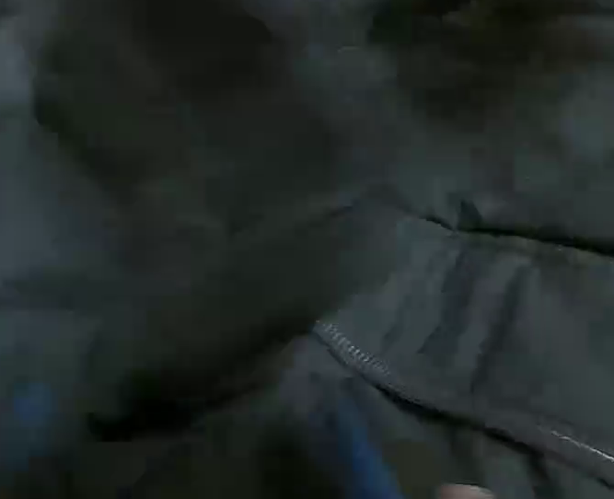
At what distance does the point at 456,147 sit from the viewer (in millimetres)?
198

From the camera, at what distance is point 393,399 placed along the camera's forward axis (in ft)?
0.487

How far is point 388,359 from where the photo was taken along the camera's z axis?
153 mm

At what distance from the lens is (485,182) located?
0.608 feet

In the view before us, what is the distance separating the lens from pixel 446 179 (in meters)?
0.190

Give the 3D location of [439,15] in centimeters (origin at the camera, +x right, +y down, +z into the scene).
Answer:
(6.6, -10.7, 24.5)

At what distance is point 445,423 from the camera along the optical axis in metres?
0.142

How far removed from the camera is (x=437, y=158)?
19.6 cm

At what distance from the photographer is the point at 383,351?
0.155 m

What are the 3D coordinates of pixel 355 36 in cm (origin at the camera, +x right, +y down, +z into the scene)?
(2.5, -9.6, 24.7)

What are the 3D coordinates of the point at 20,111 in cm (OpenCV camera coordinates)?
(-13.9, -6.9, 24.9)

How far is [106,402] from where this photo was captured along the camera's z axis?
15.6 cm
